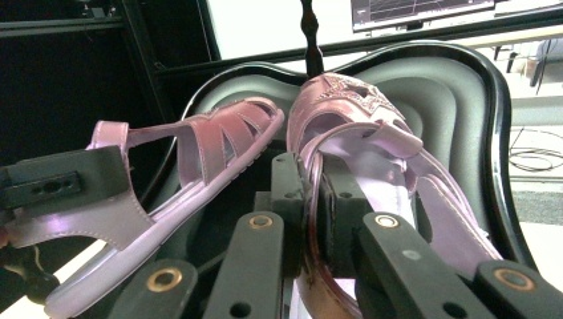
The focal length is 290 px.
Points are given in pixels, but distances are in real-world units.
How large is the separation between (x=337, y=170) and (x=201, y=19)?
124.5cm

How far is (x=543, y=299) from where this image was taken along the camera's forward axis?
0.049m

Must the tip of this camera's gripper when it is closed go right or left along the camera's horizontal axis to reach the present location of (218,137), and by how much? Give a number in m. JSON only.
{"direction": "left", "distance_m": 0.046}

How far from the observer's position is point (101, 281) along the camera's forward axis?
0.143 meters

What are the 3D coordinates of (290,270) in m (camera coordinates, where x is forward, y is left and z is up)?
(0.080, -0.003, -0.031)

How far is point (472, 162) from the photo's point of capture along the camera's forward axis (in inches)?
6.95

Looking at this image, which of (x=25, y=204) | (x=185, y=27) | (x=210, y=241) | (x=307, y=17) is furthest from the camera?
(x=185, y=27)

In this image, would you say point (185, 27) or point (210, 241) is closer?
point (210, 241)

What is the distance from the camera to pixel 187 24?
1.173 meters

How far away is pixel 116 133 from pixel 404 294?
0.462 ft

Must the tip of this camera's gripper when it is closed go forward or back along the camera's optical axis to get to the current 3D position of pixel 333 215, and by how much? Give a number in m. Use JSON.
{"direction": "back", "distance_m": 0.034}

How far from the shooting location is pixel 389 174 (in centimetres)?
14.4

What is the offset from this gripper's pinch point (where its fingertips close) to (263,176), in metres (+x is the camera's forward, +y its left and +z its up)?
(0.118, 0.022, -0.007)

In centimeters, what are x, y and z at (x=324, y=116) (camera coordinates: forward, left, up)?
(13.1, -2.0, 1.9)

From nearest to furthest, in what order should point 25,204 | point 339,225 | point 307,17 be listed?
point 339,225 < point 25,204 < point 307,17

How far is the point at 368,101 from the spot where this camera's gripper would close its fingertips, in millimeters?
53

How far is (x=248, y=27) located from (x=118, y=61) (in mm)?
548

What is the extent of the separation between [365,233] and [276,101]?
0.219 m

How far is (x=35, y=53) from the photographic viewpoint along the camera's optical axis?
908 millimetres

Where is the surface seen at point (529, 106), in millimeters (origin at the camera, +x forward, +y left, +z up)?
(1338, -1161, 243)

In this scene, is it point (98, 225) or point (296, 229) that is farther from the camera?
point (98, 225)

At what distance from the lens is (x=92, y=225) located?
0.139 m

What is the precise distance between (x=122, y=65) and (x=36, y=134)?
0.428 meters

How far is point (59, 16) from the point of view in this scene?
984mm

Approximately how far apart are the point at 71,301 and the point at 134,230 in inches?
1.74

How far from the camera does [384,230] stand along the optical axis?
0.218ft

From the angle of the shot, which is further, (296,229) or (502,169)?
(502,169)
